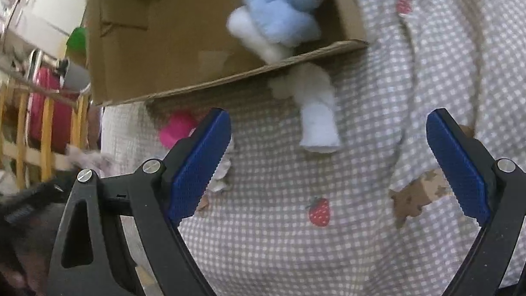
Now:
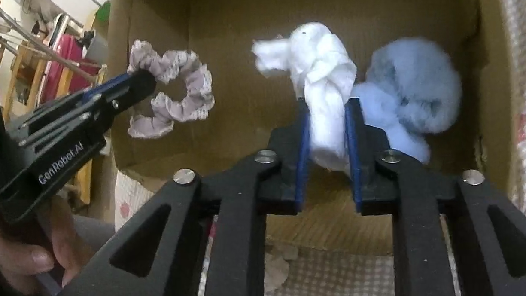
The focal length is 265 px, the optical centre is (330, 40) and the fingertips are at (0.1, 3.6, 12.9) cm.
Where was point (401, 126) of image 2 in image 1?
[286, 2]
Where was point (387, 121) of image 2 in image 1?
out of view
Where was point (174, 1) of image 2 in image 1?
out of view
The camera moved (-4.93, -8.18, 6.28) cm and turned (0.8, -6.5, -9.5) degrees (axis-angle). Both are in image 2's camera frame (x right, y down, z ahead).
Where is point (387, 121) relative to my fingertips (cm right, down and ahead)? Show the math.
Same point in image 1: out of view, so can't triangulate
Estimated depth: about 14.4 cm
Right of the camera: about 3.3 cm
Down from the camera: about 4.7 cm
Offset = (right, down, depth) - fingertips = (3.3, 4.7, 14.4) - (0.1, 3.6, 12.9) = (3.2, 1.1, 1.5) cm
Would the fingertips close on that exact spot? maybe
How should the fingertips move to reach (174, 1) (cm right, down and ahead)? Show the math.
Same point in image 1: out of view, so can't triangulate
Estimated depth: about 25.3 cm
Right of the camera: about -17.3 cm
Down from the camera: about -4.3 cm
Offset = (right, down, depth) - fingertips = (-17.3, -4.3, 25.3) - (0.1, 3.6, 12.9) = (-17.4, -7.9, 12.4) cm
Would the fingertips close on that exact spot? no
